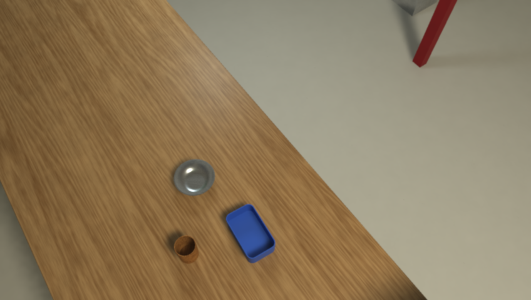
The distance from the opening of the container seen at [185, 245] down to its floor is 2 in.
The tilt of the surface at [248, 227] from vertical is 90°.
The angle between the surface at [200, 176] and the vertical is 89°.
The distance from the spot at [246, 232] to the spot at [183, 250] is 6 in.
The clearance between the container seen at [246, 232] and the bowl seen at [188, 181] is 4 in.
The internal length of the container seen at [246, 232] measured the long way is 5 in.
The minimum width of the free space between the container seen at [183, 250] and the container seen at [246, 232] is 4 in.
